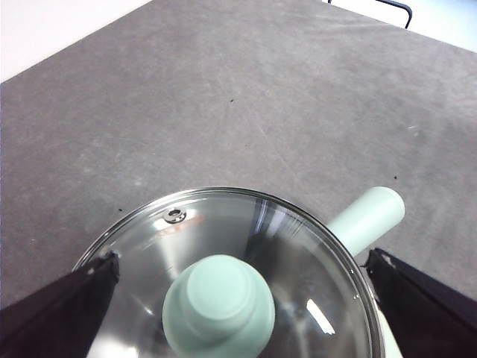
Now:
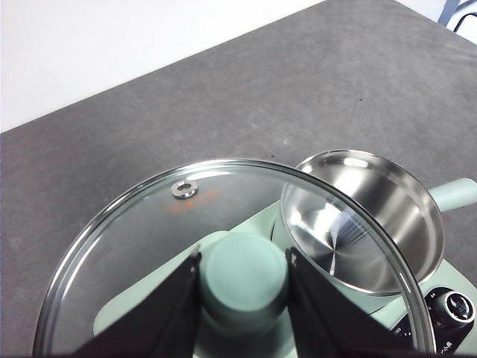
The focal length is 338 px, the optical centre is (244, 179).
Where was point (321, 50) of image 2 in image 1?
[173, 49]
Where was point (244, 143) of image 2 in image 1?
[74, 201]
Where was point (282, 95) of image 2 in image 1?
[126, 117]
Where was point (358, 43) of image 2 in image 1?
[217, 33]
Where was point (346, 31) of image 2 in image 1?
[200, 21]
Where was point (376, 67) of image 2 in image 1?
[243, 57]
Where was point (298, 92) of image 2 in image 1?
[149, 107]
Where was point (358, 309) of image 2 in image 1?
on the gripper
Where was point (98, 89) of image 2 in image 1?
out of view
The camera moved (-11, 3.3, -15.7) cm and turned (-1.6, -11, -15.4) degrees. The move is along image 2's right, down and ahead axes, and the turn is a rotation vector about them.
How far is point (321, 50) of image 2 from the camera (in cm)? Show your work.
In image 1: (173, 49)
Lens distortion: small
With the camera's turn undone = (173, 49) rotated by (1.6, 11, 15.4) degrees = (276, 34)
Disparity in x = 276 − 321 = -45 px
Pixels from centre = 276 − 244 = 32 px
Depth = (focal length × move right − pixels from centre × move ahead) ÷ disparity = (338 × (-11) − 32 × (-15.7)) ÷ (-45) = (-3718 − (-502.4)) ÷ (-45) = -3215.6 ÷ (-45) = 71.5 cm
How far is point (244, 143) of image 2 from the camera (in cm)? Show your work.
In image 1: (74, 201)
Lens distortion: small
With the camera's turn undone = (74, 201) rotated by (1.6, 11, 15.4) degrees = (150, 156)
Disparity in x = 150 − 244 = -94 px
Pixels from centre = 150 − 244 = -94 px
Depth = (focal length × move right − pixels from centre × move ahead) ÷ disparity = (338 × (-11) − (-94) × (-15.7)) ÷ (-94) = (-3718 − 1475.8) ÷ (-94) = -5193.8 ÷ (-94) = 55.3 cm
